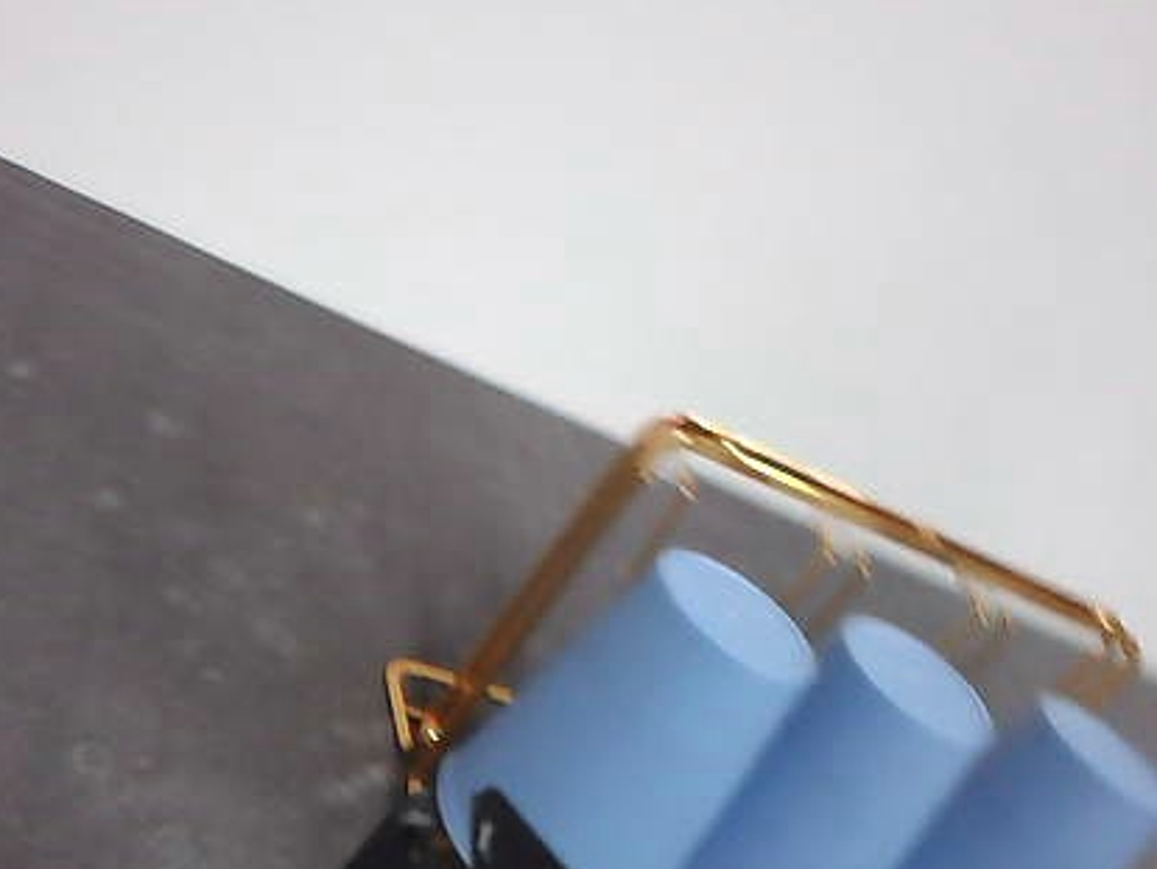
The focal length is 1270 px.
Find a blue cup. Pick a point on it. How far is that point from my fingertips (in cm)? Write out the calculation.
Where the fingertips would meet: pixel (462, 835), depth: about 12.3 cm
Blue cup: pixel (619, 750), depth: about 36.9 cm
Forward = object depth - fingertip depth = 36.9 - 12.3 = 24.6 cm
Right of the fingertips: about 4.8 cm
Down from the fingertips: about 3.4 cm
Total distance = sqrt(forward^2 + right^2 + down^2) = sqrt(24.6^2 + 4.8^2 + 3.4^2) = 25.3 cm
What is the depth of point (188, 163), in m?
0.708
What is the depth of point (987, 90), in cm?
73.5
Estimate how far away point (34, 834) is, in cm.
37.6
